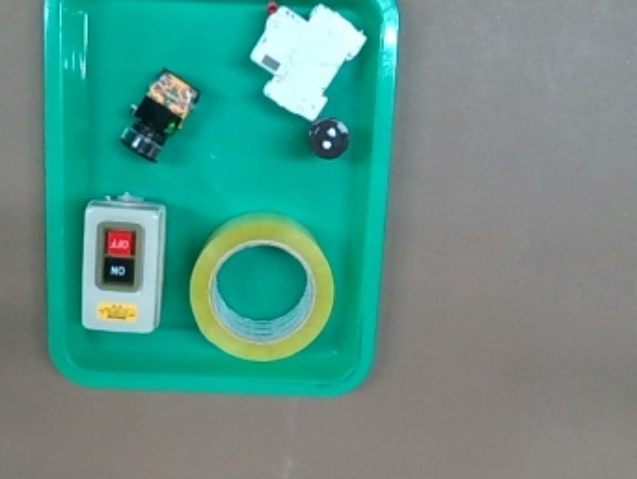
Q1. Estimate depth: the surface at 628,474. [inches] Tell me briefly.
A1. 26.2 inches, roughly.

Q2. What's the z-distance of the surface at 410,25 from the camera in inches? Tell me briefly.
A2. Roughly 22.4 inches from the viewpoint.

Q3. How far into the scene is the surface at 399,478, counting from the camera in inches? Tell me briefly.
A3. It's 25.4 inches away.

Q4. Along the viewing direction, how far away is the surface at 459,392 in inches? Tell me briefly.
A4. Depth: 25.0 inches.

